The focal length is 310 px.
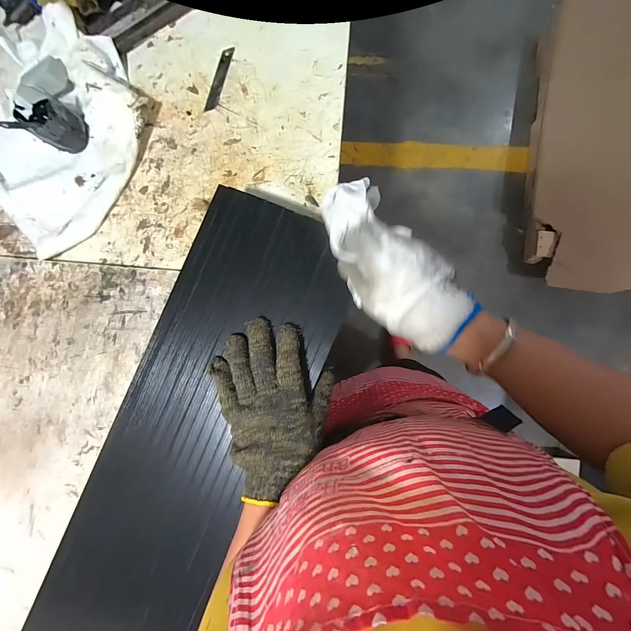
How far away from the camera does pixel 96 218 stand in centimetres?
44.4

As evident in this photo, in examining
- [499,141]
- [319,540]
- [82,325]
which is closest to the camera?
[319,540]

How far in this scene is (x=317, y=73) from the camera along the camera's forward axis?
1.428 ft

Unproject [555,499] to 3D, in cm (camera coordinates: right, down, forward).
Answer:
(12.1, 9.3, 15.5)

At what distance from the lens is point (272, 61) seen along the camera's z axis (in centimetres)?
44.4

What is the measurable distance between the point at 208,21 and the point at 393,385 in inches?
24.46

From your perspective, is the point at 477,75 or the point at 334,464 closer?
the point at 334,464

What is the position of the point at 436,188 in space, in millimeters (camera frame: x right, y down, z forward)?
(527, -550, 1336)

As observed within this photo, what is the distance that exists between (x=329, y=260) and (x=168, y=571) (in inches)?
15.20

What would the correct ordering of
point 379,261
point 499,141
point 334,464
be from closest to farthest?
point 334,464 < point 379,261 < point 499,141

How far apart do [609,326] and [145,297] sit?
1.63 metres

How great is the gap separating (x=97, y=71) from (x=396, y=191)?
3.860 ft

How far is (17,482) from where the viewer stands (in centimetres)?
41.9

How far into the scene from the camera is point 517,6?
1.30m

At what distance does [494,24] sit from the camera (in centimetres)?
137.1

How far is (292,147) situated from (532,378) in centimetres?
40.4

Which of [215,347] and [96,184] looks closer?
[215,347]

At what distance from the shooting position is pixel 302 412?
0.30 metres

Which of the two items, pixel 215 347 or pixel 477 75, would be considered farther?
pixel 477 75

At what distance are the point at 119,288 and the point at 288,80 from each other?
379 millimetres

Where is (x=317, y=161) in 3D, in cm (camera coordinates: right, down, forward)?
(0.3, -21.3, 42.6)

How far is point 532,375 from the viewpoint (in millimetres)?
281

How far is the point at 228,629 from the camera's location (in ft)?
0.57
